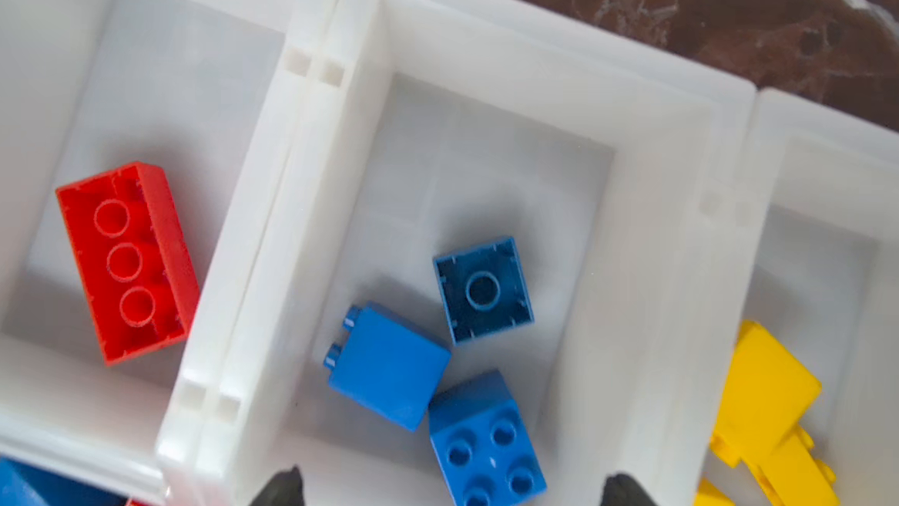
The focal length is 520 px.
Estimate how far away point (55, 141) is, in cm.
21.0
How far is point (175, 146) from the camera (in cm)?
21.7
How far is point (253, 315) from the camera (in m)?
0.139
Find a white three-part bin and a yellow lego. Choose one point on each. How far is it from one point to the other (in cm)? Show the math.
White three-part bin: pixel (749, 200), depth ≈ 14.5 cm
Yellow lego: pixel (796, 480), depth ≈ 20.3 cm
Difference in the image plane ≈ 11.5 cm
Depth difference = 20.3 - 14.5 = 5.8 cm
Distance = √(difference in the image plane² + depth difference²) = √(11.5² + 5.8²) = 12.9 cm
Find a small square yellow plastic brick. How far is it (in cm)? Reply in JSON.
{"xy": [769, 393], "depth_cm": 18.7}
